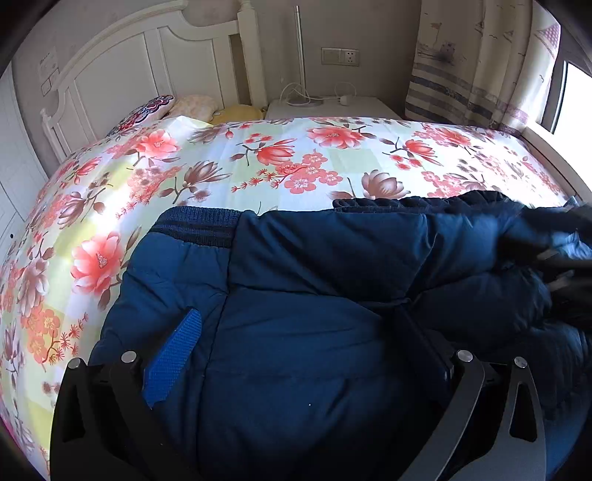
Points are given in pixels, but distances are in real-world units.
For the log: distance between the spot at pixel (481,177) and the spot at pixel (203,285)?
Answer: 35.3 cm
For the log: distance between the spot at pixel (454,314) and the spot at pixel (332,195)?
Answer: 15.8 cm
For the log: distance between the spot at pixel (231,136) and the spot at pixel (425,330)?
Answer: 35.9 cm
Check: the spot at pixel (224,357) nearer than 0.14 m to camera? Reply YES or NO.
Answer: YES
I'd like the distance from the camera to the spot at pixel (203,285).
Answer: 12.9 cm
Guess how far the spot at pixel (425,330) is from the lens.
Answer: 8.1 cm
